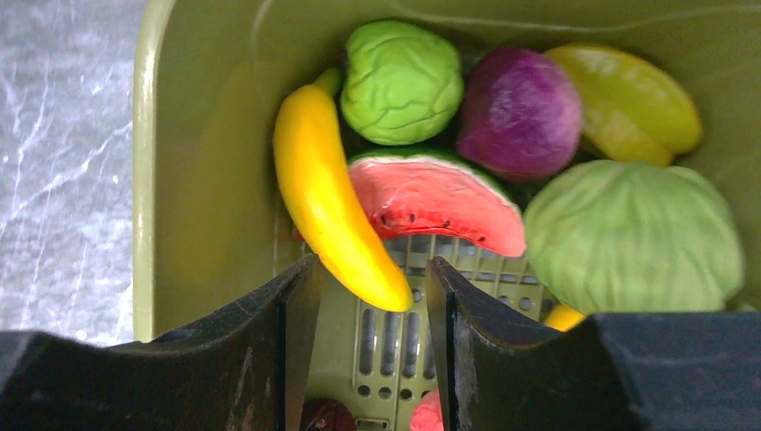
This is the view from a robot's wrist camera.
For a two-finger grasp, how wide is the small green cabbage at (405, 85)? The physical width of the small green cabbage at (405, 85) comes out to 0.061 m.
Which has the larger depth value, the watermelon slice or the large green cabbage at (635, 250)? Comparing how far the watermelon slice and the large green cabbage at (635, 250) are from the camera, the farther is the watermelon slice.
